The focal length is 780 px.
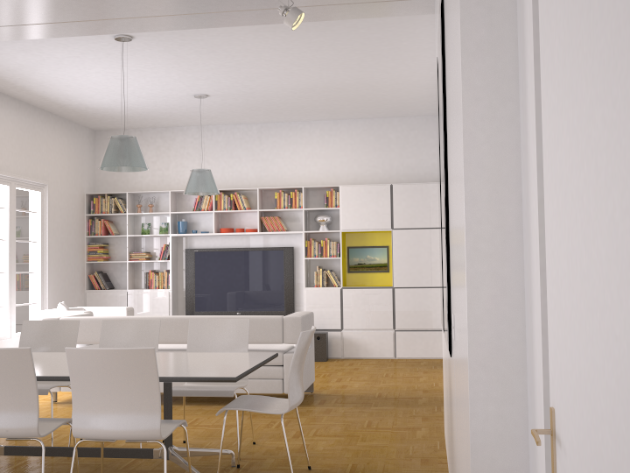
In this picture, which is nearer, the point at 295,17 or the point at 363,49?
the point at 295,17

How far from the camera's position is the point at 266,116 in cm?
1120

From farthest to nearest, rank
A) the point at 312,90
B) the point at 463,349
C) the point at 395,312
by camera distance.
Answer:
the point at 395,312
the point at 312,90
the point at 463,349

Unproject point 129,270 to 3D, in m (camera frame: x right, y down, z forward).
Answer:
(-2.79, 0.50, 11.62)

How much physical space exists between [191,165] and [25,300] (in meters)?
3.25

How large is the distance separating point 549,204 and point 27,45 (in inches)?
275

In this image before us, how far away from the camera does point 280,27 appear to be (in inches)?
279

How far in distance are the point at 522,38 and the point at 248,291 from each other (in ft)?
31.5

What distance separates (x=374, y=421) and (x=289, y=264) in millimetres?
5092

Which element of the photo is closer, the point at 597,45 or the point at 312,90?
the point at 597,45

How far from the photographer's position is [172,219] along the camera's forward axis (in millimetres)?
11615

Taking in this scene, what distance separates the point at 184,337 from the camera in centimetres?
748

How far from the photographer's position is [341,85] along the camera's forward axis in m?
9.38

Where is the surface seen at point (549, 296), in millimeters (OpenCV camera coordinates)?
(491, 126, 1631)

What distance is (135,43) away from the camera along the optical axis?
24.6 ft

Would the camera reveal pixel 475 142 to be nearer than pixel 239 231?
Yes

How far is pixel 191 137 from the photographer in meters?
11.9

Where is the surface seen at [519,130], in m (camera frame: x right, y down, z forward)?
(0.59, -0.30, 2.24)

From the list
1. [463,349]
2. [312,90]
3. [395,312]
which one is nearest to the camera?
[463,349]

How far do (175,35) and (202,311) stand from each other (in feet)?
17.4

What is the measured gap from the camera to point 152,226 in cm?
1185

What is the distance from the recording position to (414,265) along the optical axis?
1096 cm

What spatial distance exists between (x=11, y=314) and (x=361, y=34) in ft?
18.3
